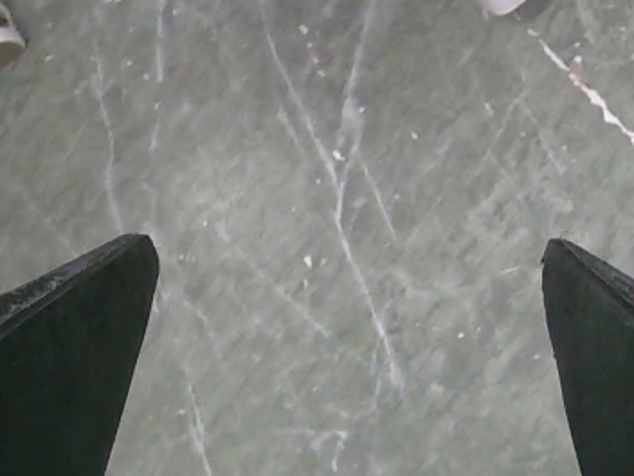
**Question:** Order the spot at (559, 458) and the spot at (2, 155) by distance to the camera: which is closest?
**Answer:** spot at (559, 458)

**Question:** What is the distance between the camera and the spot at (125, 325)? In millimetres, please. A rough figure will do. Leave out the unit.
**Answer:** 148

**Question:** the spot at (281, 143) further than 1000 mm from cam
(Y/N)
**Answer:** N.

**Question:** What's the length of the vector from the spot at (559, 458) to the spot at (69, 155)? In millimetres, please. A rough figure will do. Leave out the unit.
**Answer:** 362

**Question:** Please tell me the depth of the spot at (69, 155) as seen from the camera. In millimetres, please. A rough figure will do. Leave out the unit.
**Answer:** 484

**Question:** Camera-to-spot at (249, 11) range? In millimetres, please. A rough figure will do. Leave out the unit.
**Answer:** 447

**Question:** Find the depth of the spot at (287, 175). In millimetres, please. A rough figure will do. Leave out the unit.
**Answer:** 444

